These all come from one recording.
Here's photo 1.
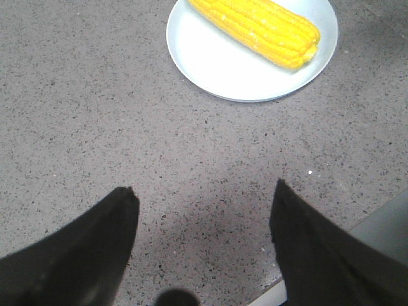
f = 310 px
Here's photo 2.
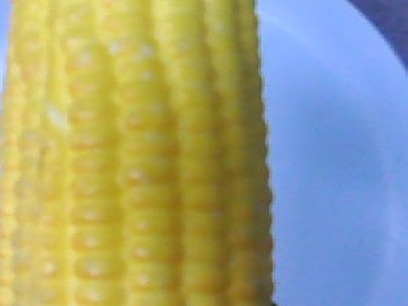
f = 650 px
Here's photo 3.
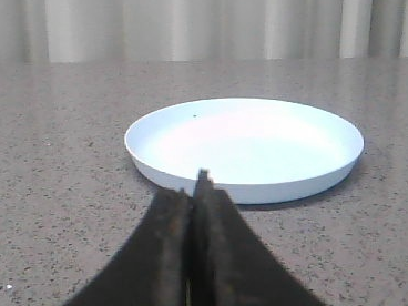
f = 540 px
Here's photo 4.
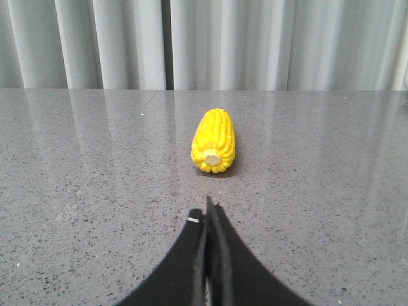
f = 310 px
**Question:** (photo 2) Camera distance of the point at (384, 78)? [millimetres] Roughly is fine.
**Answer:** ~227 mm

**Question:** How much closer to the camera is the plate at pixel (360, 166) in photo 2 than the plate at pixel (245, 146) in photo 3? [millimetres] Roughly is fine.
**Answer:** 228 mm

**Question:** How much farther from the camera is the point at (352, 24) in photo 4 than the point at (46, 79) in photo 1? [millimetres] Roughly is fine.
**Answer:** 339 mm

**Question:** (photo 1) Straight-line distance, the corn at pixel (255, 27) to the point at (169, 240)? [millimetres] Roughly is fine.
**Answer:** ~221 mm

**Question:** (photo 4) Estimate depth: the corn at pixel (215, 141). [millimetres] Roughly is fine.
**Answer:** ~347 mm

